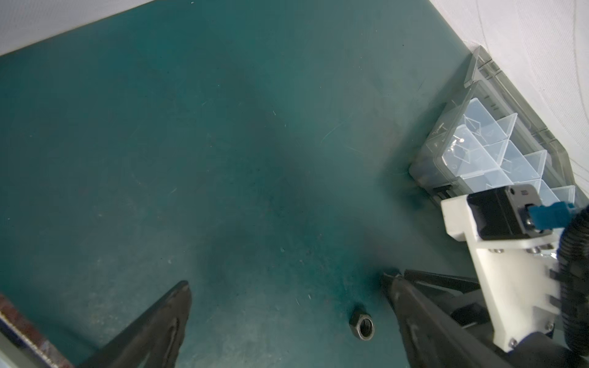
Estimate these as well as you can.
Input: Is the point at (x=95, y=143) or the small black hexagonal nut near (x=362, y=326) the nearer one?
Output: In this photo, of the point at (x=95, y=143) and the small black hexagonal nut near (x=362, y=326), the one closer to the camera is the point at (x=95, y=143).
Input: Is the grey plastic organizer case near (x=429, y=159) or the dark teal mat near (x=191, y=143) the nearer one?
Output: In this photo, of the grey plastic organizer case near (x=429, y=159) and the dark teal mat near (x=191, y=143), the one closer to the camera is the dark teal mat.
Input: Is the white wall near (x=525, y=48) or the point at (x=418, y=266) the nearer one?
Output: In this photo, of the white wall near (x=525, y=48) and the point at (x=418, y=266), the one closer to the camera is the point at (x=418, y=266).
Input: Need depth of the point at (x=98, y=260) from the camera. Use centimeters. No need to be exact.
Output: The point at (x=98, y=260) lies at roughly 15 cm from the camera.
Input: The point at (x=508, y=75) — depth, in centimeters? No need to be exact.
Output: From the lens, the point at (x=508, y=75) is about 44 cm away.
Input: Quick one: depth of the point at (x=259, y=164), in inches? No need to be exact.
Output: The distance between the lens and the point at (x=259, y=164) is 8 in.
